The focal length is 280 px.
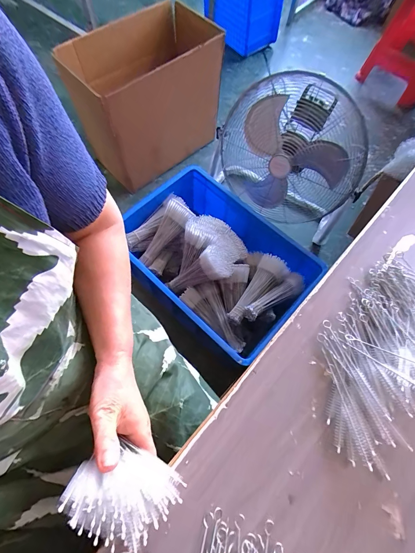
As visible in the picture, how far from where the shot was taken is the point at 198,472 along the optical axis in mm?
278

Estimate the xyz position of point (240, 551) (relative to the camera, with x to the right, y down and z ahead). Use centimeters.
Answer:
(3.0, 24.7, 24.9)

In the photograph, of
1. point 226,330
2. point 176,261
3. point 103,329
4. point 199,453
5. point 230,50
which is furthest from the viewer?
point 230,50

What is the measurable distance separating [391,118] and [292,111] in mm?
637

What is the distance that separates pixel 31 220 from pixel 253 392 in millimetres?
269

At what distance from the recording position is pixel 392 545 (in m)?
0.259

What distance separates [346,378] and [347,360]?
0.020 meters

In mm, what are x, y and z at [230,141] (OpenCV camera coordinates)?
(88, -526, 1078)

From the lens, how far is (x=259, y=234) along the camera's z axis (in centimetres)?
94.4

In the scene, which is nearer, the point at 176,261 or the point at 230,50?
the point at 176,261

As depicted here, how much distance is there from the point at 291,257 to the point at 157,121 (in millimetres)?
1084

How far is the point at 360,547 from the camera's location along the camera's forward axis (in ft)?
0.844

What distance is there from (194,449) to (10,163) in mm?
298

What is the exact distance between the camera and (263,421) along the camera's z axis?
0.974ft

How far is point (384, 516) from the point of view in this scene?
10.48 inches

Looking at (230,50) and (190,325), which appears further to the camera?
(230,50)

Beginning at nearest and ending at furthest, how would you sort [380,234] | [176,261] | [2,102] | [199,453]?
[2,102] < [199,453] < [380,234] < [176,261]

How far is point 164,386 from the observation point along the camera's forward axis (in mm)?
383

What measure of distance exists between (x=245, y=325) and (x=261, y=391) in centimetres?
57.3

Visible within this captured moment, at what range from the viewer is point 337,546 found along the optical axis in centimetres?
25.7

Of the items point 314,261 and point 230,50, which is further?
point 230,50

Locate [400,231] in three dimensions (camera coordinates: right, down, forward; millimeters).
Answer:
(274, -64, 393)

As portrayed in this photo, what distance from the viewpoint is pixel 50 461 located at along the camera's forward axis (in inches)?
13.95
